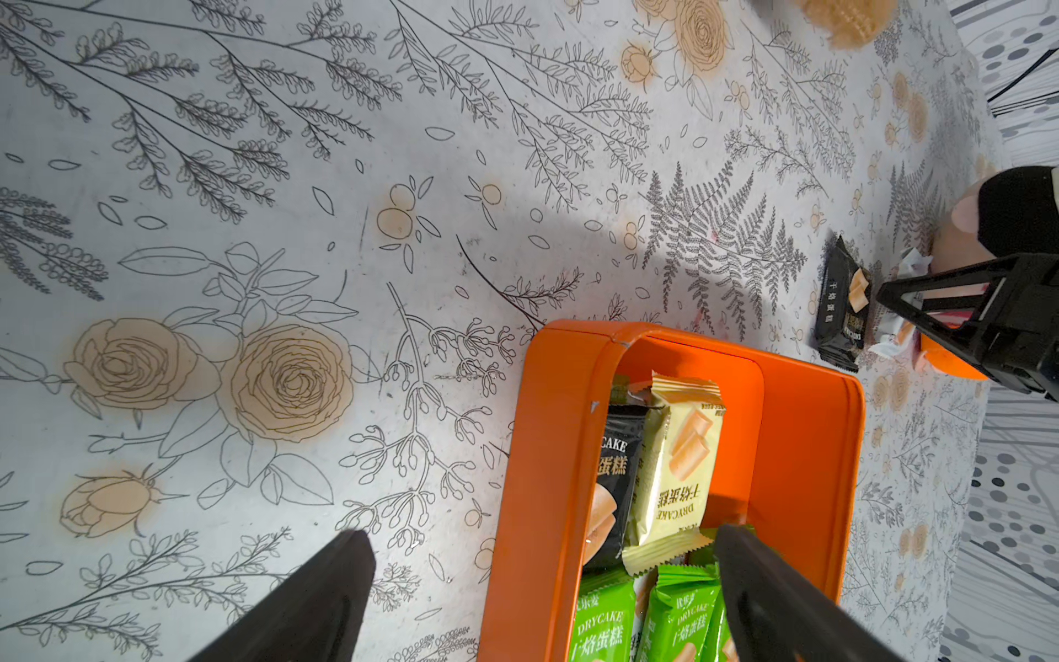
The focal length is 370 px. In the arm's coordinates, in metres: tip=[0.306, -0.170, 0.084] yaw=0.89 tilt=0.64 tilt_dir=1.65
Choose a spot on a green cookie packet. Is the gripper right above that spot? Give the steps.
Green cookie packet: pixel (601, 640)
Where the gripper would land: (452, 450)
Error right in the picture: about 0.056 m
Error up in the picture: about -0.079 m
Picture right, in the arm's axes = (cos(yaw), sin(yaw)) = (cos(0.89), sin(0.89)) = (0.629, 0.777)
Picture up, in the arm's axes = (-sin(yaw), cos(yaw)) = (-0.777, 0.629)
Move = error right * picture right + error up * picture up = 0.056 * (0.629, 0.777) + (-0.079) * (-0.777, 0.629) = (0.097, -0.006) m
New position = tip + move = (0.306, -0.170) + (0.097, -0.006) = (0.403, -0.176) m
Distance to move = sqrt(0.097^2 + (-0.006)^2) = 0.097 m
Lined up (within 0.02 m)? 0.097 >= 0.02, so no
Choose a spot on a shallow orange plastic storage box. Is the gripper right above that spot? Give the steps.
Shallow orange plastic storage box: pixel (789, 453)
Where the gripper would land: (452, 450)
Error right in the picture: about 0.214 m
Error up in the picture: about -0.030 m
Picture right, in the arm's axes = (cos(yaw), sin(yaw)) = (cos(0.89), sin(0.89)) = (0.629, 0.777)
Picture up, in the arm's axes = (-sin(yaw), cos(yaw)) = (-0.777, 0.629)
Move = error right * picture right + error up * picture up = 0.214 * (0.629, 0.777) + (-0.030) * (-0.777, 0.629) = (0.158, 0.147) m
New position = tip + move = (0.306, -0.170) + (0.158, 0.147) = (0.464, -0.023) m
Distance to move = sqrt(0.158^2 + 0.147^2) = 0.216 m
Lined up (within 0.02 m)? 0.216 >= 0.02, so no
